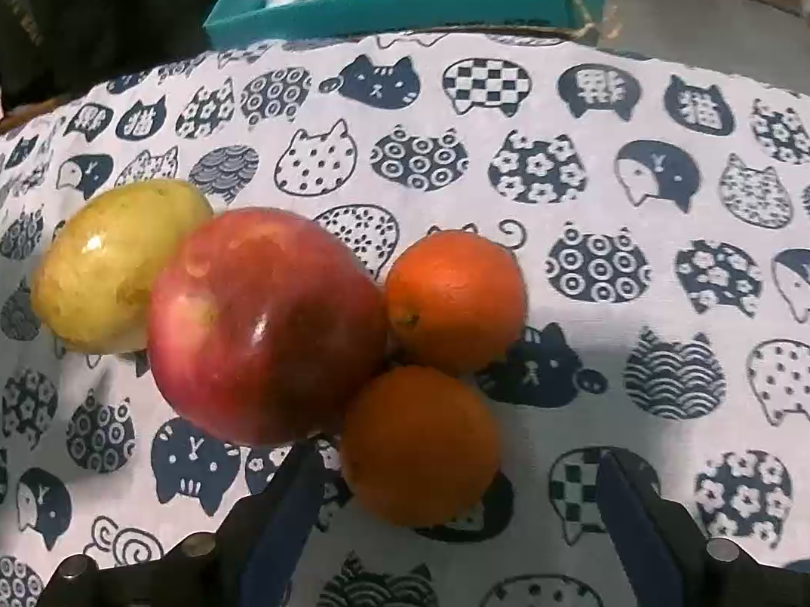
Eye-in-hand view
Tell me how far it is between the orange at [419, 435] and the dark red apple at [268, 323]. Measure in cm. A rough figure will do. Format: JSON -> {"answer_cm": 5}
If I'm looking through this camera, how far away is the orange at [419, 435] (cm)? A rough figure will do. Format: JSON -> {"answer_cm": 11}
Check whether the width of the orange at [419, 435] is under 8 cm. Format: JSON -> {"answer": true}
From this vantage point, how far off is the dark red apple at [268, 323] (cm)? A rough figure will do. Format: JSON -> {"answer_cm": 10}
